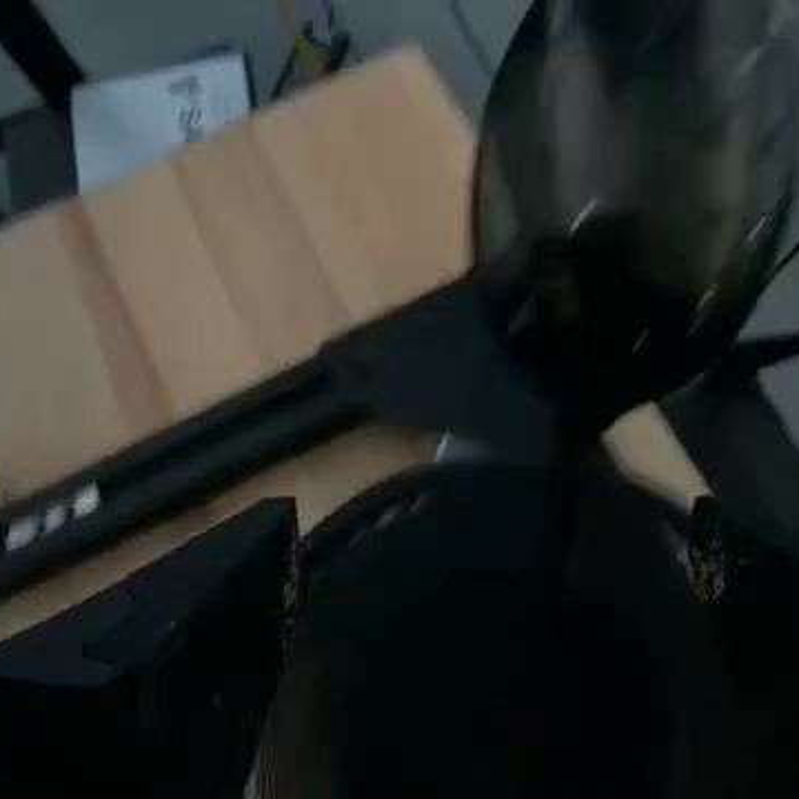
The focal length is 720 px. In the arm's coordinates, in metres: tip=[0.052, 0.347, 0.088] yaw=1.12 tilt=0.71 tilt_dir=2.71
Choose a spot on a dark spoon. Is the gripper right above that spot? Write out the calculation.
Dark spoon: pixel (635, 180)
Spot straight below the gripper: (486, 593)
Gap right in the image ≈ 0.013 m
Gap up in the image ≈ 0.033 m
Image right, in the arm's axes = (cos(yaw), sin(yaw)) = (cos(1.12), sin(1.12)) = (0.436, 0.900)
Image up, in the arm's axes = (-sin(yaw), cos(yaw)) = (-0.900, 0.436)
Move = gap right × image right + gap up × image up = 0.013 × (0.436, 0.900) + 0.033 × (-0.900, 0.436) = (-0.024, 0.026) m
Target = tip + move = (0.052, 0.347) + (-0.024, 0.026) = (0.028, 0.373) m
Distance to move = √((-0.024)² + 0.026²) = 0.035 m
Lined up (within 0.02 m)? 0.035 ≥ 0.02, so no
